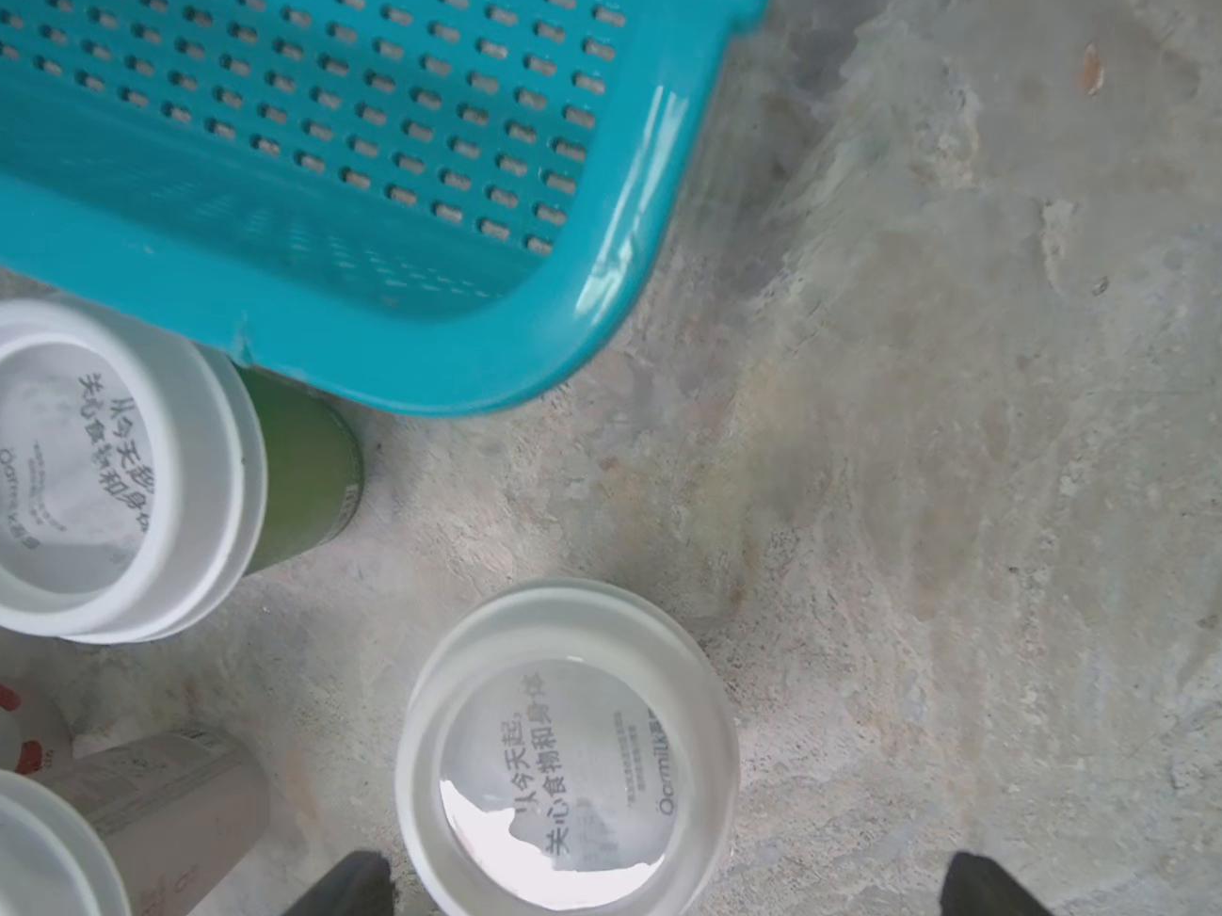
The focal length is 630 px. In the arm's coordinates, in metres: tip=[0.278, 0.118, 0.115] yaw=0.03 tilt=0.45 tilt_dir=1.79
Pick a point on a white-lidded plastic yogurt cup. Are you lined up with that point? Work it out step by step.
White-lidded plastic yogurt cup: pixel (570, 771)
Spot straight below the gripper: (690, 748)
Error right in the image ≈ -0.027 m
Error up in the image ≈ -0.005 m
Image right, in the arm's axes = (cos(yaw), sin(yaw)) = (cos(0.03), sin(0.03)) = (1.000, 0.030)
Image up, in the arm's axes = (-sin(yaw), cos(yaw)) = (-0.030, 1.000)
Move = error right × image right + error up × image up = -0.027 × (1.000, 0.030) + (-0.005) × (-0.030, 1.000) = (-0.027, -0.006) m
Target = tip + move = (0.278, 0.118) + (-0.027, -0.006) = (0.251, 0.112) m
Distance to move = √((-0.027)² + (-0.006)²) = 0.028 m
Lined up (within 0.02 m)? 0.028 ≥ 0.02, so no
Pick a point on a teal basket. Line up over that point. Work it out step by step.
Teal basket: pixel (338, 143)
Spot straight below the gripper: (690, 748)
Error right in the image ≈ -0.112 m
Error up in the image ≈ 0.155 m
Image right, in the arm's axes = (cos(yaw), sin(yaw)) = (cos(0.03), sin(0.03)) = (1.000, 0.030)
Image up, in the arm's axes = (-sin(yaw), cos(yaw)) = (-0.030, 1.000)
Move = error right × image right + error up × image up = -0.112 × (1.000, 0.030) + 0.155 × (-0.030, 1.000) = (-0.117, 0.152) m
Target = tip + move = (0.278, 0.118) + (-0.117, 0.152) = (0.161, 0.270) m
Distance to move = √((-0.117)² + 0.152²) = 0.192 m
Lined up already (within 0.02 m)? 0.192 ≥ 0.02, so no
